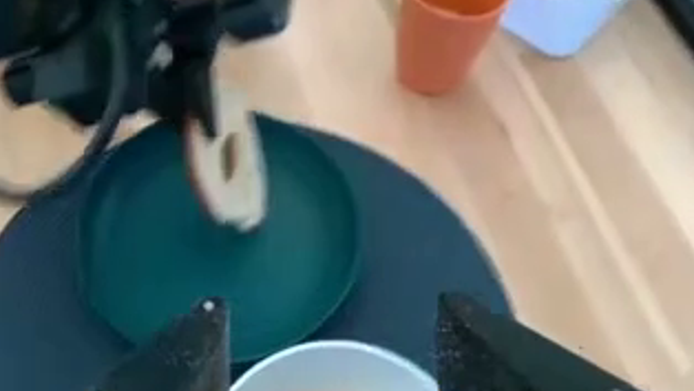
[request] Compute the depth of pixel (496, 54) in camera coordinates.
[reply] 0.644 meters
[request] Need depth of pixel (511, 354) from the camera.
[reply] 0.084 meters
[request] Which has the larger depth value, pixel (58, 330) or pixel (146, 27)?
[reply] Pixel (58, 330)
[request] How much more distant from the viewpoint is pixel (383, 87) than pixel (107, 350)?
[reply] 0.146 meters
[request] Along the viewing direction, how far away is pixel (20, 157)?
[reply] 0.540 meters
